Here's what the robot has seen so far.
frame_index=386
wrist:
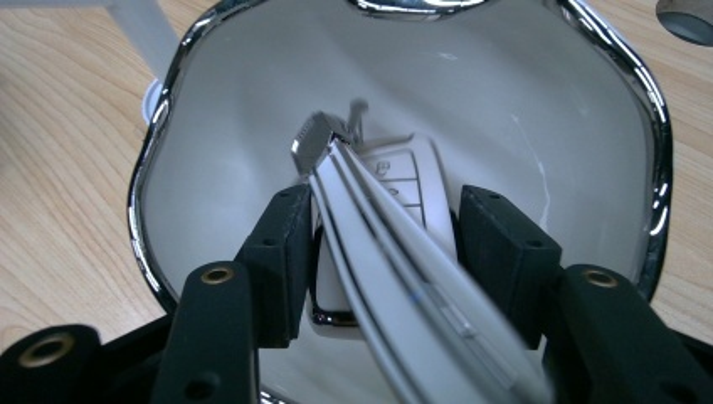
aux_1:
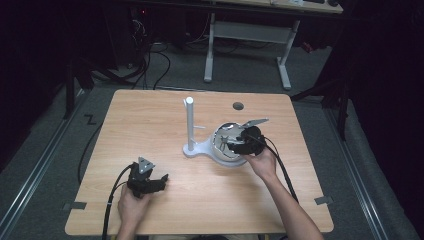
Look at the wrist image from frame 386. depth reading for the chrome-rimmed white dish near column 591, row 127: 94 mm
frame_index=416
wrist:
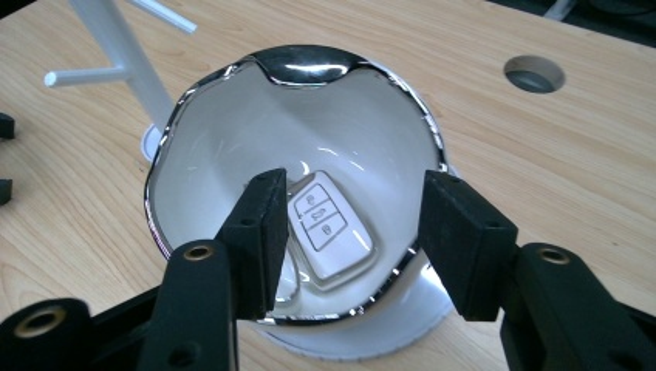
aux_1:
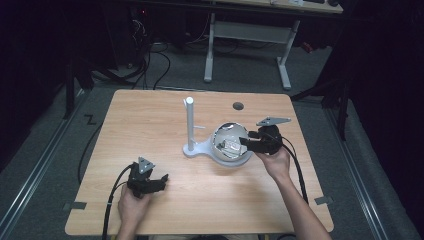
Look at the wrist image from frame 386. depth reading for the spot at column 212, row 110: 117 mm
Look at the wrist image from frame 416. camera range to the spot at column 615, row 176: 233 mm
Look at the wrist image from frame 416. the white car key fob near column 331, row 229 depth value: 184 mm
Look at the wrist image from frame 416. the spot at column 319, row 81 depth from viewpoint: 135 mm
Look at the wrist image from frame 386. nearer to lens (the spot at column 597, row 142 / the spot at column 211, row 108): The spot at column 597, row 142
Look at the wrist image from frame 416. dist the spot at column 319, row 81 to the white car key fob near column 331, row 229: 83 mm
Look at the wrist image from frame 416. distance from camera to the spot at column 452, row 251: 84 mm
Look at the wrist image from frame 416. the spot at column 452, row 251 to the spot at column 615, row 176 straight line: 226 mm
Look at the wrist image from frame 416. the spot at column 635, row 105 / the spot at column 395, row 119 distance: 237 mm
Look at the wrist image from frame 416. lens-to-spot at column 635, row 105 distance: 263 mm
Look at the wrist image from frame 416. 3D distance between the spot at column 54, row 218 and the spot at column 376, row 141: 246 mm
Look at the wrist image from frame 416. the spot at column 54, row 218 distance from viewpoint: 250 mm
